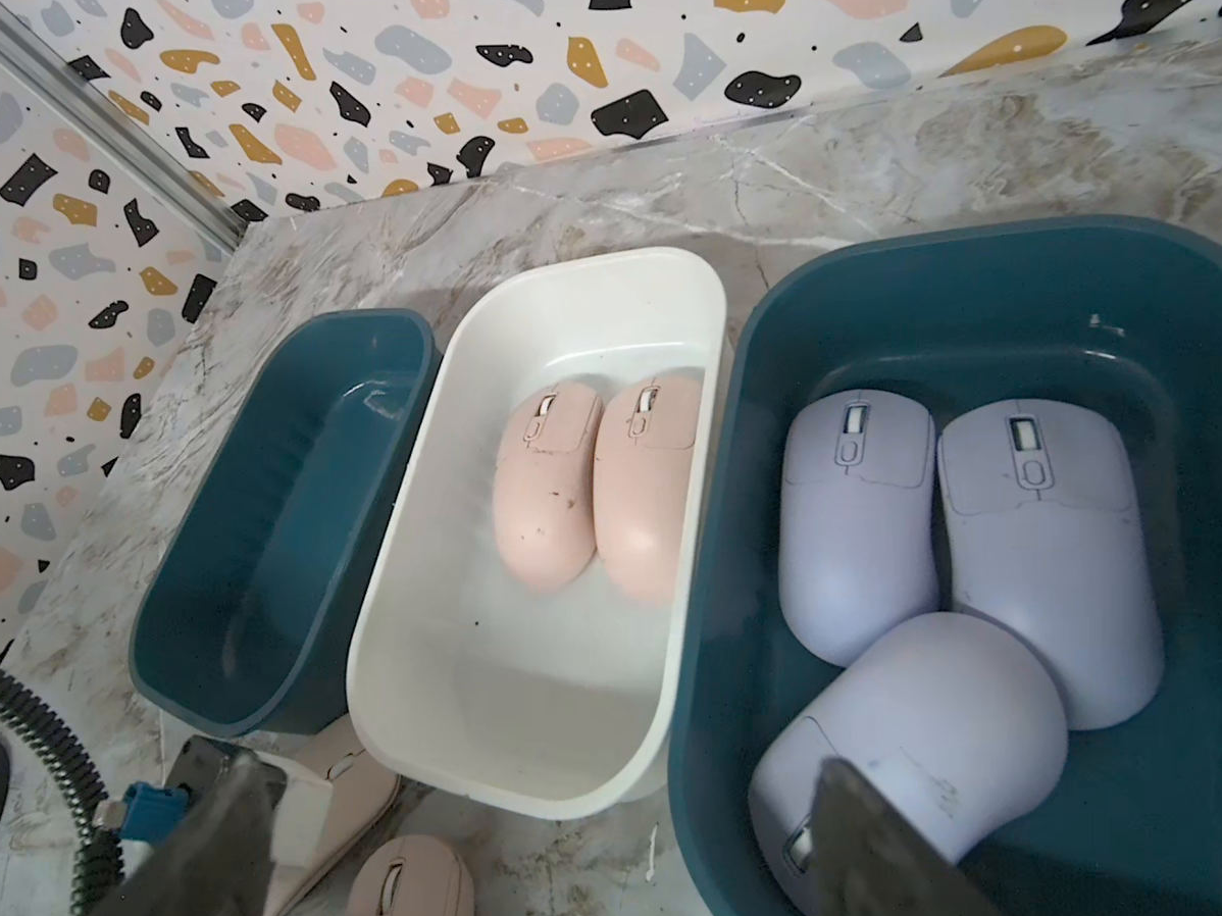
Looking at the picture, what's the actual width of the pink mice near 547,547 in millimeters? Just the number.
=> 51
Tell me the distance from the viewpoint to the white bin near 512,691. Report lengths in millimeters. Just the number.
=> 342
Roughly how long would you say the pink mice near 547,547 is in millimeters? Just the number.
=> 102
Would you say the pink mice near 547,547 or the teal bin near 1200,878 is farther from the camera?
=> pink mice
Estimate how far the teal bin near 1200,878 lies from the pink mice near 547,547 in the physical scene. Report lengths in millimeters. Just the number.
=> 246
